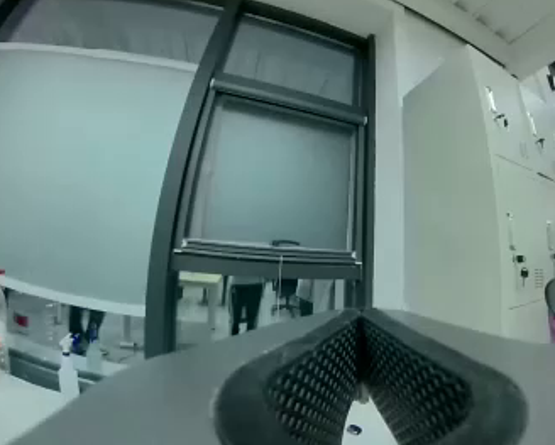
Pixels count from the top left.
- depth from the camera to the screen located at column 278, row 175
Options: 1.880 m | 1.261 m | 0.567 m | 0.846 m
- 1.261 m
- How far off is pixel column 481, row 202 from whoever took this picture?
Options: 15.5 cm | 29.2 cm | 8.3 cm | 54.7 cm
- 54.7 cm
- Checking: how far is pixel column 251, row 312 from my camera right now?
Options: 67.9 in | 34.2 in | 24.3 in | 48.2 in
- 48.2 in
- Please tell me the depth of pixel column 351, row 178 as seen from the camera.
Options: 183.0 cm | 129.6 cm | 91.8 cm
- 129.6 cm
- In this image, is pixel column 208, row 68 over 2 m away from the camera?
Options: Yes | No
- No
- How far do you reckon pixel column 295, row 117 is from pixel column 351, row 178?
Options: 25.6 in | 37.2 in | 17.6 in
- 17.6 in
